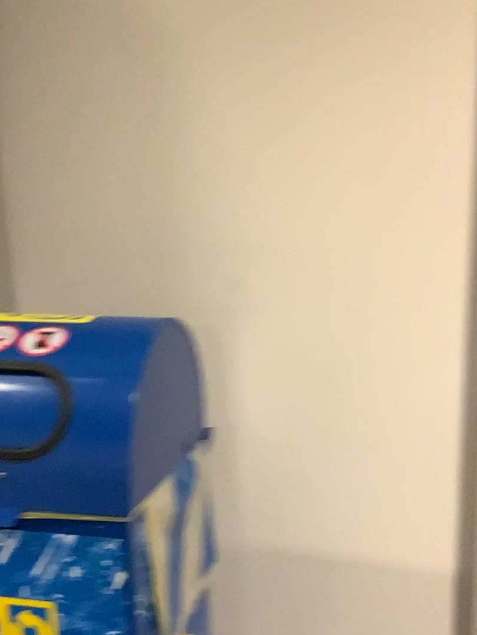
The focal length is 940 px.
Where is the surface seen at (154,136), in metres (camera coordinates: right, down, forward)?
(-0.15, -0.33, 1.75)

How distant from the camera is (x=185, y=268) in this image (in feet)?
5.91

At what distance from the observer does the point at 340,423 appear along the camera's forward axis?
1.81 metres

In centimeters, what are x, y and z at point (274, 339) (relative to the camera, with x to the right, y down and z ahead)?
(7, 4, 180)

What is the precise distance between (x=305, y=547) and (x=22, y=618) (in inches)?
29.0

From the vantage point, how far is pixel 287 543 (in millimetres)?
1896

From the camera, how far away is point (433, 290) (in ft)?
5.58

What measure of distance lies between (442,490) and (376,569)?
0.72ft

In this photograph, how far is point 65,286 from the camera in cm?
187

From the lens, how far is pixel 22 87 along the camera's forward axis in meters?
1.79

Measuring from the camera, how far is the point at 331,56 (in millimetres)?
1642

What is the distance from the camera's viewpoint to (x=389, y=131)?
5.42 ft

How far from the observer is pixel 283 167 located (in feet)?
5.61

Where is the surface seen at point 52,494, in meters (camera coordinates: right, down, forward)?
(-0.24, 0.23, 1.22)

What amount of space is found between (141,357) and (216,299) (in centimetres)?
55
